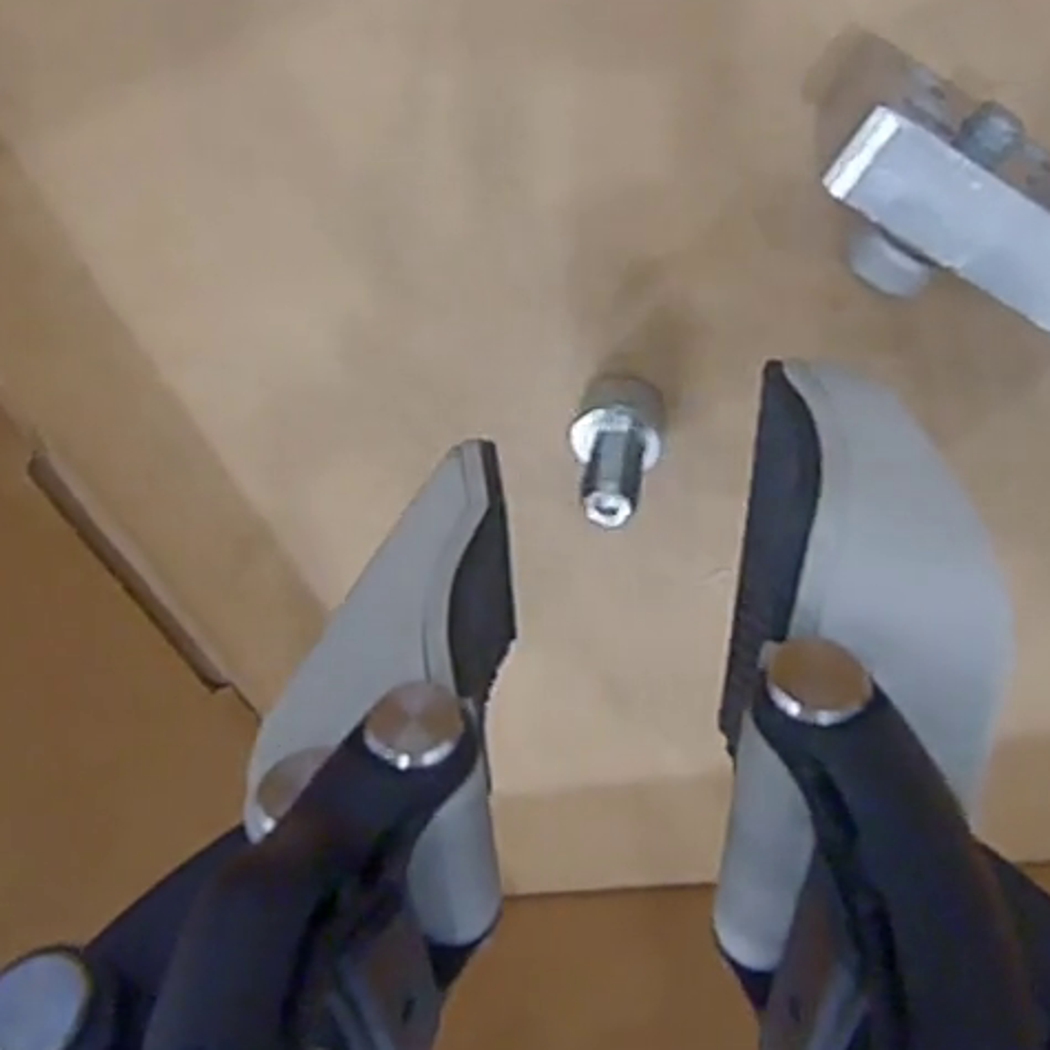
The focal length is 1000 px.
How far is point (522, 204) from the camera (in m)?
0.133
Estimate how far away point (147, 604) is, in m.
0.194
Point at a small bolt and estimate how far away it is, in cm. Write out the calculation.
Position in the image: (622, 421)
Edges: (617, 374), (617, 527)
Size in pixels = 527 - 374 = 153 px
Real size ~ 2.2 cm
Depth = focal length * real size / size in pixels = 1000 * 2.2 / 153 = 14.4 cm
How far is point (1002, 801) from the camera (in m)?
0.165
